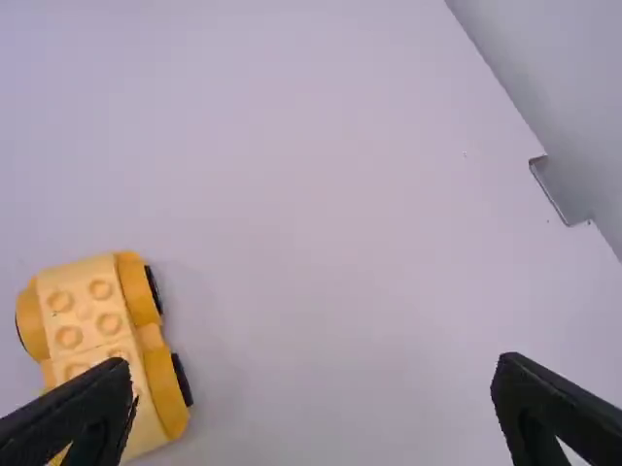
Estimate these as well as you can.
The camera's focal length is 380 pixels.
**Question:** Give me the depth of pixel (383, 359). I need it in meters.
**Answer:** It's roughly 0.227 m from the lens.

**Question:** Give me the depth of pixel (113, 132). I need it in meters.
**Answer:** It's roughly 0.243 m from the lens.

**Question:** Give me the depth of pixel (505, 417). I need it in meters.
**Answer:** It's roughly 0.090 m from the lens.

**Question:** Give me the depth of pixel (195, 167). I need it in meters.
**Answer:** It's roughly 0.248 m from the lens.

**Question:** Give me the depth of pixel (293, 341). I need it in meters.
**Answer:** It's roughly 0.219 m from the lens.

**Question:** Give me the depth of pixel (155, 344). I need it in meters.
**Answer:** It's roughly 0.183 m from the lens.

